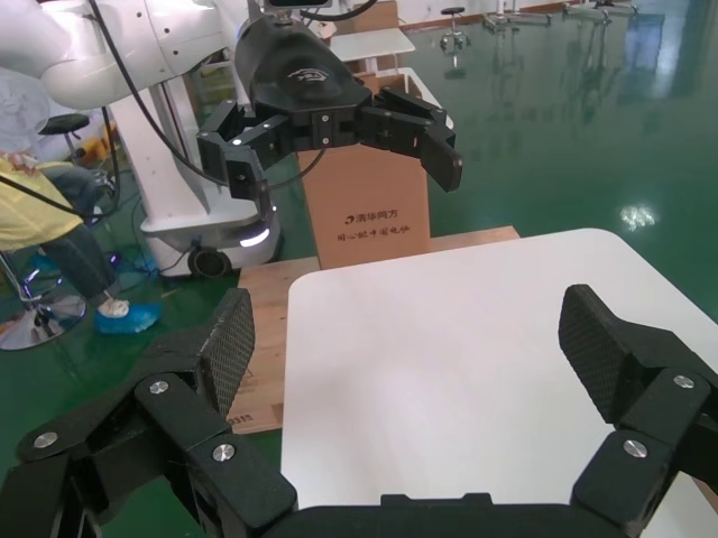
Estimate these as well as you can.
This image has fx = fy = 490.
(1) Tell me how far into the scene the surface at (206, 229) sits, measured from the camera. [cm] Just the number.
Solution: 230.4
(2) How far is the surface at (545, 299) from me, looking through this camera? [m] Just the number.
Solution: 0.735
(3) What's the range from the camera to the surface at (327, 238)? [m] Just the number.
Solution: 1.708
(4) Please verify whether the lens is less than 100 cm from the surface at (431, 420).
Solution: Yep
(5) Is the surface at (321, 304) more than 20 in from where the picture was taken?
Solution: Yep
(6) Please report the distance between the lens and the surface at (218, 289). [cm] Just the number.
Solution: 253.1
